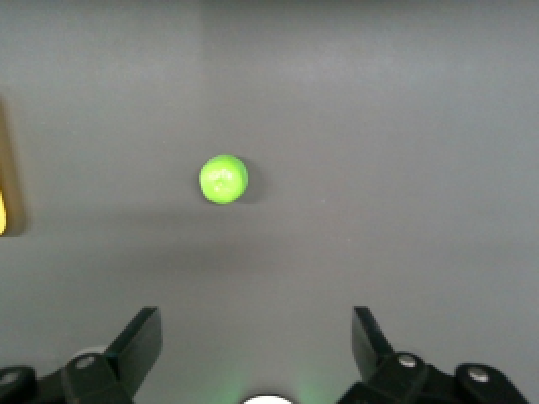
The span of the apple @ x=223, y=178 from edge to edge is 0.079 m.
